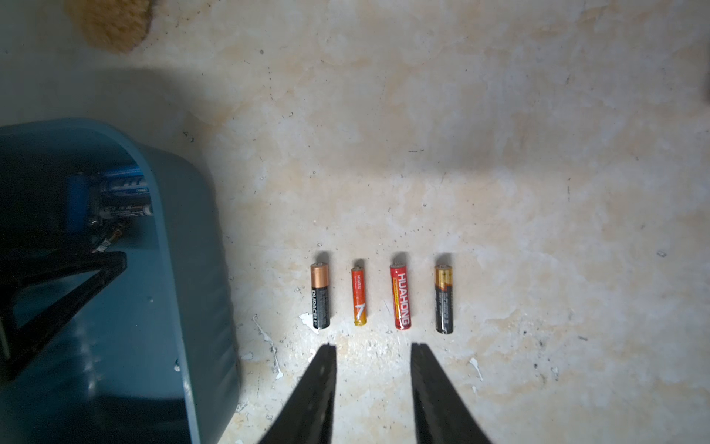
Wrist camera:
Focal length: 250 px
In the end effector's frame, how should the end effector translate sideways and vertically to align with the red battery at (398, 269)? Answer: right 2.3 centimeters, down 3.1 centimeters
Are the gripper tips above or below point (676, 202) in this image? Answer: below
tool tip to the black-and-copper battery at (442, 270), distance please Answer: 11.5 centimeters
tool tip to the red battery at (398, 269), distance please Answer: 10.3 centimeters
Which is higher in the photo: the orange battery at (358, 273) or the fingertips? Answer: the orange battery at (358, 273)
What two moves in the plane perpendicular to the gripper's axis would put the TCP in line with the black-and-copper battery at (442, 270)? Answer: right 5.8 centimeters, down 3.2 centimeters
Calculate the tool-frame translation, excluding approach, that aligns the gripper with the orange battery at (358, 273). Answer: left 0.7 centimeters, down 3.8 centimeters
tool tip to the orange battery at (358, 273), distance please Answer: 10.5 centimeters
